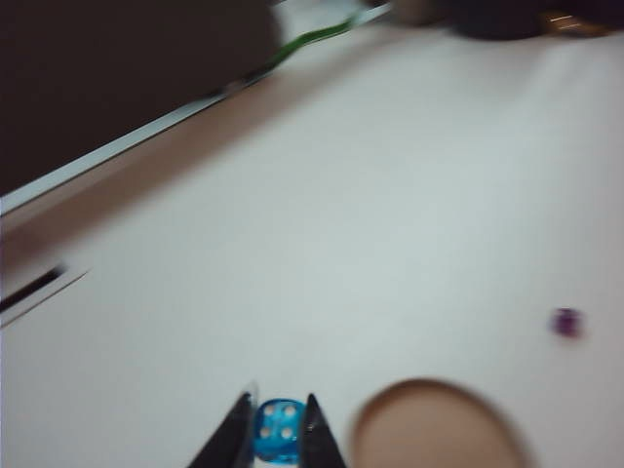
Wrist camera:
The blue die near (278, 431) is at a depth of 4.2 inches.
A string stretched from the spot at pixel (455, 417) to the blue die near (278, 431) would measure 2.4 inches.
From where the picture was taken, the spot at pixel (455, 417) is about 5.4 inches away.
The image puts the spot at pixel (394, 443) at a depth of 5.3 inches.
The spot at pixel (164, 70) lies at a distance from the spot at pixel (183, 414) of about 15.2 inches.
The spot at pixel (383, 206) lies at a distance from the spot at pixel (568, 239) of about 5.4 inches.
